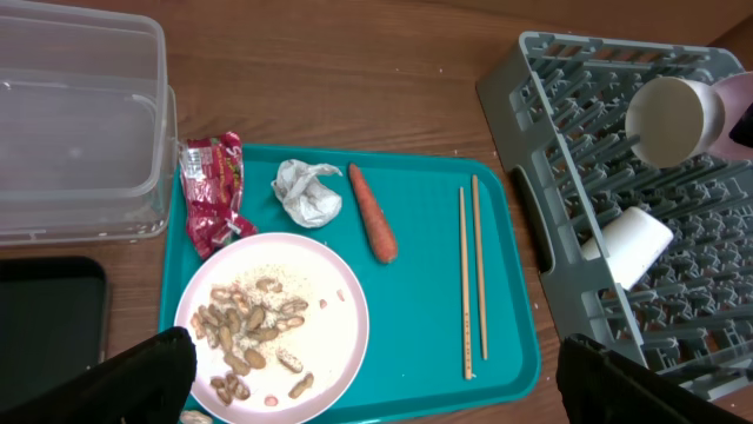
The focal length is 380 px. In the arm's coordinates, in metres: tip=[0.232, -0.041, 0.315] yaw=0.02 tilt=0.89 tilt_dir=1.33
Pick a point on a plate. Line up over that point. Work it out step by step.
Plate: at (284, 251)
Spot straight below the gripper: (277, 364)
Offset right in the image ≈ -0.005 m
Offset up in the image ≈ 0.112 m
Image right, in the arm's axes = (cos(yaw), sin(yaw)) = (cos(0.02), sin(0.02)) = (1.000, 0.020)
Image up, in the arm's axes = (-sin(yaw), cos(yaw)) = (-0.020, 1.000)
Move = offset right * image right + offset up * image up = -0.005 * (1.000, 0.020) + 0.112 * (-0.020, 1.000) = (-0.007, 0.112) m
Goal = tip + move = (0.232, -0.041) + (-0.007, 0.112) = (0.225, 0.071) m
Length of the move = sqrt((-0.007)^2 + 0.112^2) = 0.112 m
Lined up already (within 0.02 m)? 0.112 >= 0.02, so no
